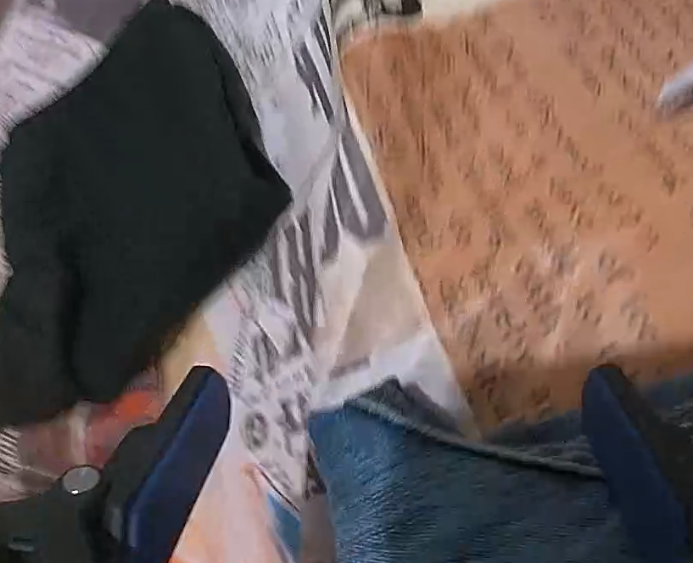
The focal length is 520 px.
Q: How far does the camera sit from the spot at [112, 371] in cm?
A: 25.7
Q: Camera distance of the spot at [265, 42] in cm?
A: 25.5
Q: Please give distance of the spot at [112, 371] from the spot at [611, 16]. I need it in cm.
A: 28.4
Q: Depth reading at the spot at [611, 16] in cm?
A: 15.5
